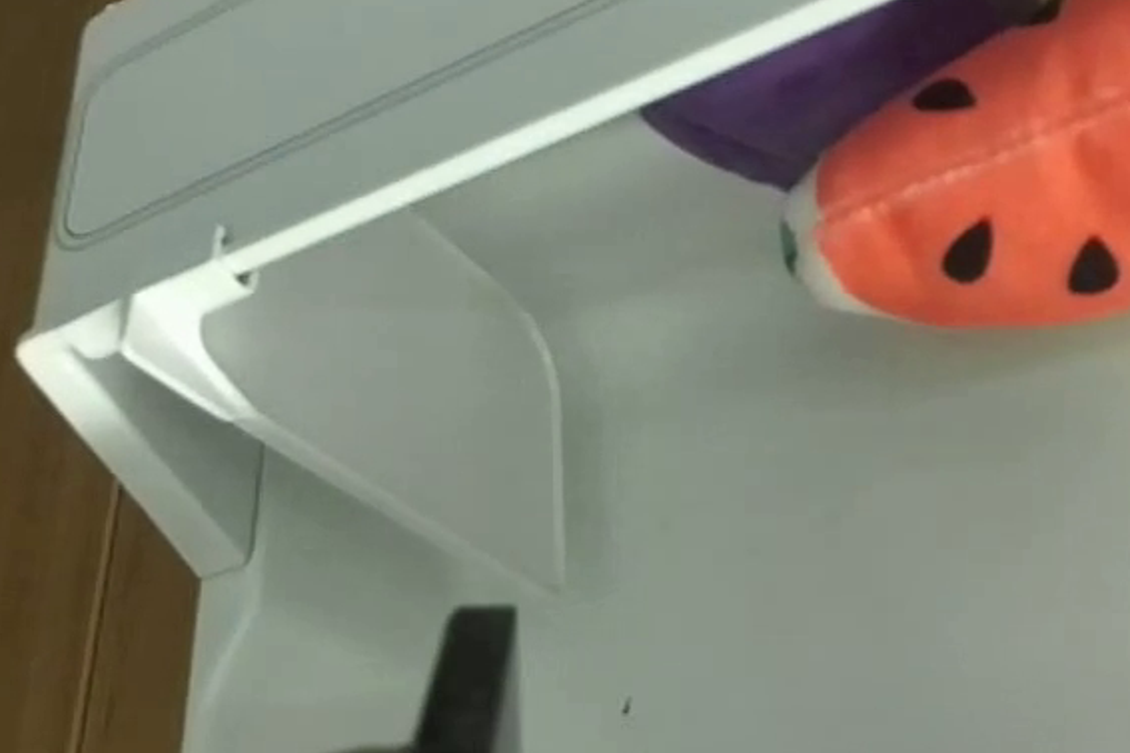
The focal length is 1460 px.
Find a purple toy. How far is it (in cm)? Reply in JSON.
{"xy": [787, 106], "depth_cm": 25.8}
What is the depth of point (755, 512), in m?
0.372
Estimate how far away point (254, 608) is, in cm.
34.3
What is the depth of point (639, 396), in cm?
40.6
